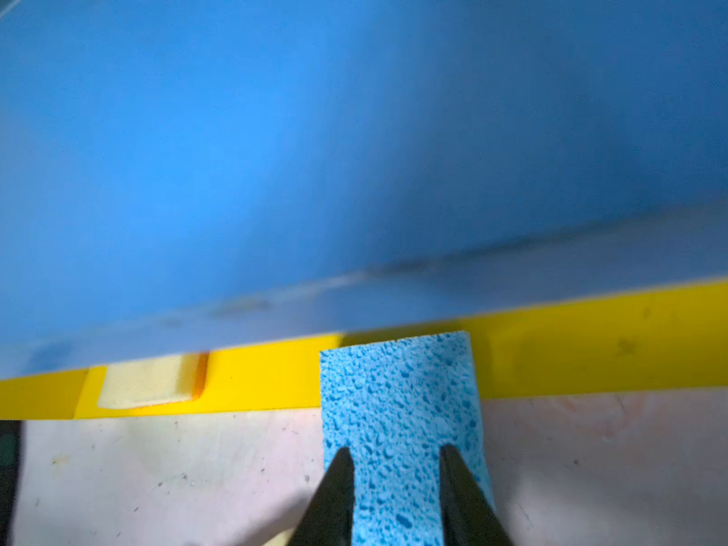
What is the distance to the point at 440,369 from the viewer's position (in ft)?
0.405

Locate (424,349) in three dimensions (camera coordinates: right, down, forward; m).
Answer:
(0.026, 0.031, 0.129)

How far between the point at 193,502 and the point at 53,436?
0.587 feet

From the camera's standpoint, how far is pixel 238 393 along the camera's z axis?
19.4 cm

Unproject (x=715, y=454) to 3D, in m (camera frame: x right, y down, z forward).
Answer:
(0.132, 0.064, 0.101)

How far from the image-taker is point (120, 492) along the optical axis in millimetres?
226

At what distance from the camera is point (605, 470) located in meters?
0.113

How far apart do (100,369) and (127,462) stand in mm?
74

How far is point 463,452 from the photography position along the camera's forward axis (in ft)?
0.366

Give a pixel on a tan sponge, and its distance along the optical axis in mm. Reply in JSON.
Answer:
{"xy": [146, 382], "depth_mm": 201}

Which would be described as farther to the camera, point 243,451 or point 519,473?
point 243,451

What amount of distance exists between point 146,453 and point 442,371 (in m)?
0.228

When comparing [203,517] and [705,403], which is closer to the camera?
[705,403]

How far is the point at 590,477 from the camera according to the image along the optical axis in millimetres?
115

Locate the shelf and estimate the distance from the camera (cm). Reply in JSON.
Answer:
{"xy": [610, 349], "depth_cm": 11.8}

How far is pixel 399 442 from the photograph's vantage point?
12.0 centimetres

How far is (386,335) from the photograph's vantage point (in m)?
0.166

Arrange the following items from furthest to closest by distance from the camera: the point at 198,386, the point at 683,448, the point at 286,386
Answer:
the point at 198,386
the point at 286,386
the point at 683,448

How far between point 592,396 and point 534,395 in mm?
27
